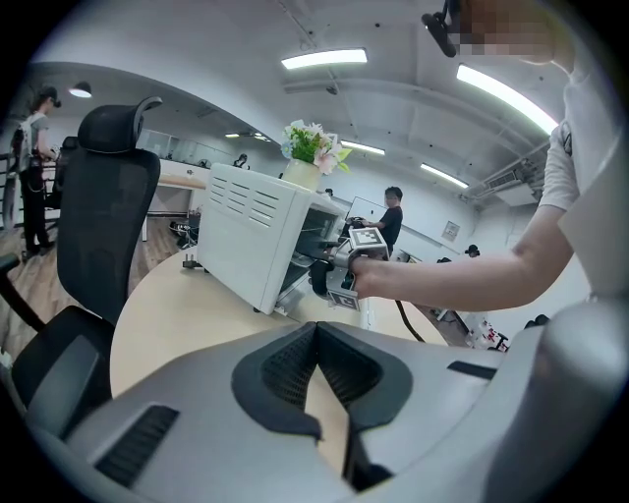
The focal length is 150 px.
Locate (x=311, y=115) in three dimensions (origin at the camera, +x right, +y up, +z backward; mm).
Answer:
(-110, 3826, -3273)

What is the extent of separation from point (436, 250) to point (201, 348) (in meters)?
5.434

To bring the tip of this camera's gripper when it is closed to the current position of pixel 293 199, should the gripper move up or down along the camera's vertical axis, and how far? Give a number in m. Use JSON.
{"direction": "up", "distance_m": 0.132}

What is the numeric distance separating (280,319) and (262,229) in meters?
0.204

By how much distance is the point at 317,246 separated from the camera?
327mm

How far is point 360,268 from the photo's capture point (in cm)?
26.0

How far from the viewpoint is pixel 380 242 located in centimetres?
26.9

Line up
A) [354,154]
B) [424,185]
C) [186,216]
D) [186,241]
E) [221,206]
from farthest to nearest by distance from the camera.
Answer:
1. [354,154]
2. [424,185]
3. [186,216]
4. [186,241]
5. [221,206]

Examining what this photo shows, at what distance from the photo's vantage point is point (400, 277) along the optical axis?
226 mm

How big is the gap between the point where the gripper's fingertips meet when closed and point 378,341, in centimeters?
4.7

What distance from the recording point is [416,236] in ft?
13.438

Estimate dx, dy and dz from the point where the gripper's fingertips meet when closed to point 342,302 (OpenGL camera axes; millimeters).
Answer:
(41, -36, -143)

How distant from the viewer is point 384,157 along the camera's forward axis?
3.891 metres

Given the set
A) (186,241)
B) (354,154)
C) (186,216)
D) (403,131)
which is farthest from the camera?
(354,154)

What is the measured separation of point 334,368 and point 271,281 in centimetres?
20.1

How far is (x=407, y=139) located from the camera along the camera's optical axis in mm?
2737

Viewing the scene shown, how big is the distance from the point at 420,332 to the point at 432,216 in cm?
486.6

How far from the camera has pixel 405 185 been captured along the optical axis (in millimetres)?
3996

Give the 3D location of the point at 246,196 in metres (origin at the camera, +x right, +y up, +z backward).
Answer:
(-0.124, 0.099, -0.243)

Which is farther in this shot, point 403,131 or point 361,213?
point 361,213

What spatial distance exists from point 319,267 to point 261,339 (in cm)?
23.8

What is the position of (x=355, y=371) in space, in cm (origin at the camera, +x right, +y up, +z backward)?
(2.2, -6.6, -6.7)

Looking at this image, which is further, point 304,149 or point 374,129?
point 374,129

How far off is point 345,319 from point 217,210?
42.0 centimetres

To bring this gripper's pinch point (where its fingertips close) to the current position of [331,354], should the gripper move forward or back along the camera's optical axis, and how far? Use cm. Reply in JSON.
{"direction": "back", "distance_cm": 2.4}

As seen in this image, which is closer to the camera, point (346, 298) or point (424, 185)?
point (346, 298)

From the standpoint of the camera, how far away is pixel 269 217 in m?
0.234
